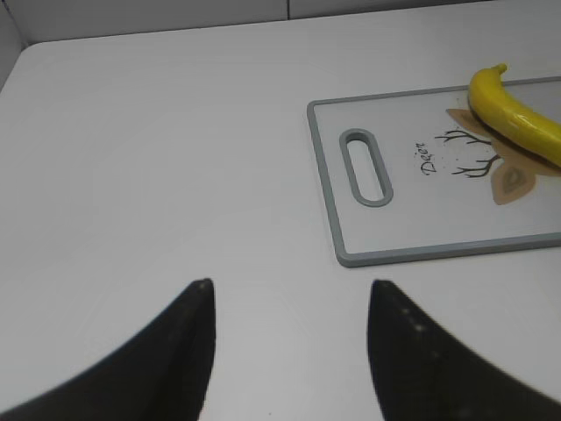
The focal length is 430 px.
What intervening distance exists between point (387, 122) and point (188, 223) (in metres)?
0.249

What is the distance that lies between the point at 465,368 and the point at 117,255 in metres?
0.377

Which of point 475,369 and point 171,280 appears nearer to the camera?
point 475,369

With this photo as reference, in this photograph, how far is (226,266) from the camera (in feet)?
1.281

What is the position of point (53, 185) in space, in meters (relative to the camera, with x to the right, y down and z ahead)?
(-0.245, -0.012, 0.464)

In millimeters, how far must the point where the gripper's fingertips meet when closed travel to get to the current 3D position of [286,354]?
235

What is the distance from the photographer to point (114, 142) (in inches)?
19.81

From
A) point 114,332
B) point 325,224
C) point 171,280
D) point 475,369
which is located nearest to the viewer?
point 475,369

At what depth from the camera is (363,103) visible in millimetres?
513

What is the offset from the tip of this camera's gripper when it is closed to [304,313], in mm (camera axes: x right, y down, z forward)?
(16, 64, 238)

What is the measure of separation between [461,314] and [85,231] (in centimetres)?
35.1

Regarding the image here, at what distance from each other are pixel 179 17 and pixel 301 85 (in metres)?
0.237

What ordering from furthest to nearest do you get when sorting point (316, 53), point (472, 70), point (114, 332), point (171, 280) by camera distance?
point (316, 53), point (472, 70), point (171, 280), point (114, 332)

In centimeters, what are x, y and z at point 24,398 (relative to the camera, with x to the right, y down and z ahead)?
(-19.4, 15.2, 32.6)

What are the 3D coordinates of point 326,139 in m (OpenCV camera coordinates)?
(0.049, -0.064, 0.480)

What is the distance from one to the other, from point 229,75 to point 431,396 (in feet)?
1.789

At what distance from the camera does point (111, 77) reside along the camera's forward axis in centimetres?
58.5

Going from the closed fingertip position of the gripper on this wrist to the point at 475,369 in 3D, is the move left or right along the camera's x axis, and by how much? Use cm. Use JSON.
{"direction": "right", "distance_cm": 3.2}

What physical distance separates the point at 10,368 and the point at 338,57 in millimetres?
501

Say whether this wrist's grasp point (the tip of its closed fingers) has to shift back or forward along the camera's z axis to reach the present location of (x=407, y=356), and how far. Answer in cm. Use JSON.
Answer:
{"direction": "back", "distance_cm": 3.1}

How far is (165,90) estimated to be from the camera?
56.1 centimetres

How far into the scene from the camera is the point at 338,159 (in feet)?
1.508

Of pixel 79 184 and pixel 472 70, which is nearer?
pixel 79 184

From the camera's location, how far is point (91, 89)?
570 millimetres

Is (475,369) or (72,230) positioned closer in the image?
(475,369)

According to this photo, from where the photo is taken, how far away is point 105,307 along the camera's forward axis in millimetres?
371

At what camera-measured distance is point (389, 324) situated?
3.90 inches
